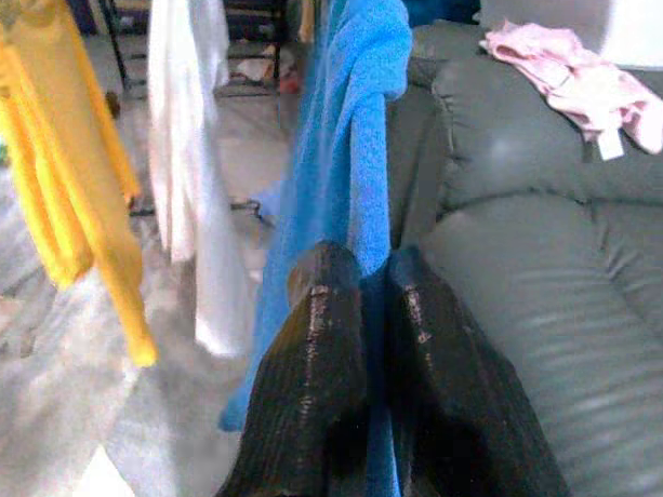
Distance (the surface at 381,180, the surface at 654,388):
0.535m.
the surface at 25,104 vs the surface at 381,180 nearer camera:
The surface at 381,180.
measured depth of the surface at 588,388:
0.477m.
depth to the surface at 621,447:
0.440m.
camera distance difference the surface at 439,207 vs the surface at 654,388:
0.214m.
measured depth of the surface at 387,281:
0.087m.
